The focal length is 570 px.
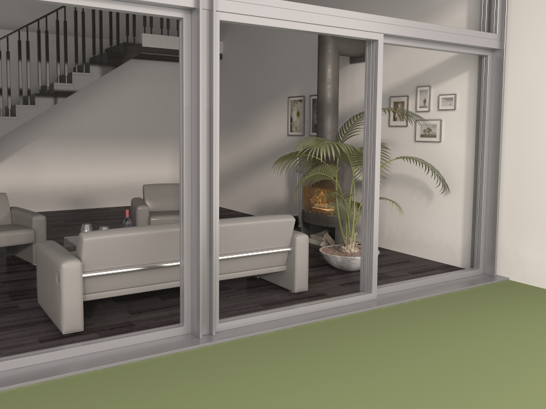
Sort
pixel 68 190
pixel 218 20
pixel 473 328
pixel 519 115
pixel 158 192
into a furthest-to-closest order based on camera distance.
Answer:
1. pixel 68 190
2. pixel 158 192
3. pixel 519 115
4. pixel 473 328
5. pixel 218 20

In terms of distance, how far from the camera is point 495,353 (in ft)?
12.4

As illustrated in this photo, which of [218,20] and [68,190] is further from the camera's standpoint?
[68,190]

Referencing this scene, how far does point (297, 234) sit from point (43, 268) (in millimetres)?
2055

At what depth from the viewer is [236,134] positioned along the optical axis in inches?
389

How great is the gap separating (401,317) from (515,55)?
9.13 feet

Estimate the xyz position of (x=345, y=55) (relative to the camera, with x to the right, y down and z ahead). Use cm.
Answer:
(89, -183, 694)

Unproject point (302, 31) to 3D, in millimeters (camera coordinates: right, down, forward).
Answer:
(219, -1283, 4173)

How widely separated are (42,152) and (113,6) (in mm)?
6828

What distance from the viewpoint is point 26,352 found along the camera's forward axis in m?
3.49

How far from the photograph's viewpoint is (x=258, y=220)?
4.70 meters

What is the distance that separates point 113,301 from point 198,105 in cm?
198

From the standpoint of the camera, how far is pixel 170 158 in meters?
10.9

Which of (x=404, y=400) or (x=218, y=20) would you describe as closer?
(x=404, y=400)

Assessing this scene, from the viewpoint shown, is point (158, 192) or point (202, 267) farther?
point (158, 192)

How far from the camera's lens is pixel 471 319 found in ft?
14.6

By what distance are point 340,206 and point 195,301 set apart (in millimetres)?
2384

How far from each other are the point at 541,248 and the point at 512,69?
1.71 m

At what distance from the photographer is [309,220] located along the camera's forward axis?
7.04m

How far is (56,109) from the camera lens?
964cm

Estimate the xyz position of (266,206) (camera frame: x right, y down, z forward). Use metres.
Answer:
(-0.10, 0.03, 9.22)

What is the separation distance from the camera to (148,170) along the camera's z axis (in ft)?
35.0

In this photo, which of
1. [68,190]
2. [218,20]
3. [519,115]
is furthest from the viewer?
[68,190]
